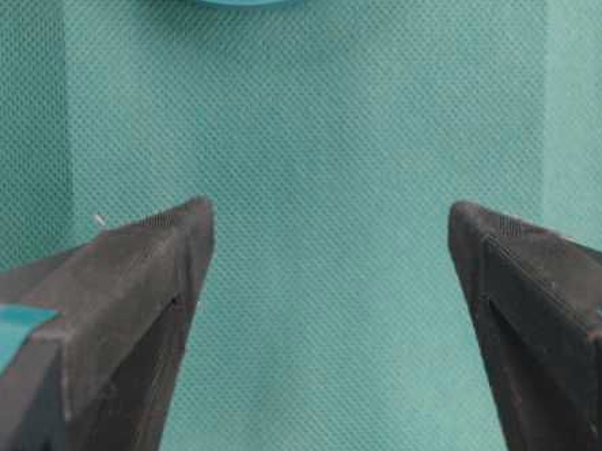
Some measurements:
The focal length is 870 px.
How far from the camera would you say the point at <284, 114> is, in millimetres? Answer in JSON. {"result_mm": 197}
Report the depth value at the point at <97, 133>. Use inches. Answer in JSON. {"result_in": 7.7}
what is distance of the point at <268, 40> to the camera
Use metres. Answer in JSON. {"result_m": 0.194}
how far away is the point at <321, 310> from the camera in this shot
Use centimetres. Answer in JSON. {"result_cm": 20.4}
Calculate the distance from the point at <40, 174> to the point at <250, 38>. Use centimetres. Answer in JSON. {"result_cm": 5.7}
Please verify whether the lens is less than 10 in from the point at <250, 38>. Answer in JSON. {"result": true}
